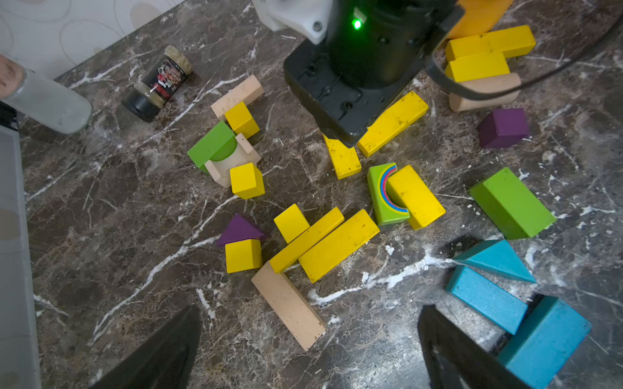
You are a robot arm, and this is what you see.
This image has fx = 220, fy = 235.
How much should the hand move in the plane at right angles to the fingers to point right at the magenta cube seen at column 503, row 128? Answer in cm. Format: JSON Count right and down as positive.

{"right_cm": 20.1, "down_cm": -4.2}

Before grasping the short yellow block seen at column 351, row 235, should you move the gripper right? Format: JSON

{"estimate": true}

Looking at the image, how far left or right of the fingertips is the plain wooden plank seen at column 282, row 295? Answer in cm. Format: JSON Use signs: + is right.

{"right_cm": -2.8}

